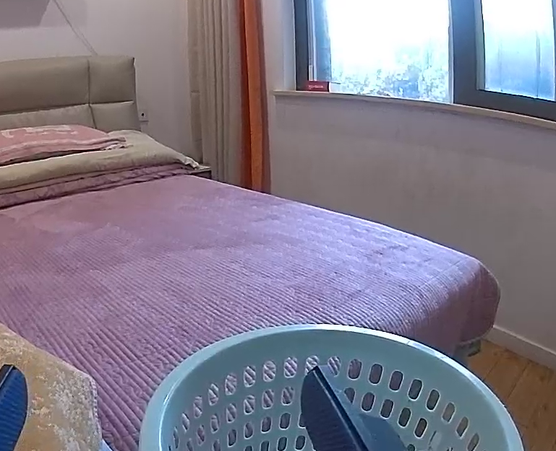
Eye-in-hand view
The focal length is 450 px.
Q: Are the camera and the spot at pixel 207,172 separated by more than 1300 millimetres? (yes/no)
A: Yes.
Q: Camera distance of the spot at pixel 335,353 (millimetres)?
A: 386 millimetres.
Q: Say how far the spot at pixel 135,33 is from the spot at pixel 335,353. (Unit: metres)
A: 2.597 metres.
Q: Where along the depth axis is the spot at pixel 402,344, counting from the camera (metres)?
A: 0.372 metres.
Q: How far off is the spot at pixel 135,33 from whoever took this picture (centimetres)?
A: 245.5 centimetres.
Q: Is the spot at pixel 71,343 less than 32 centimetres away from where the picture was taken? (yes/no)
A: No.
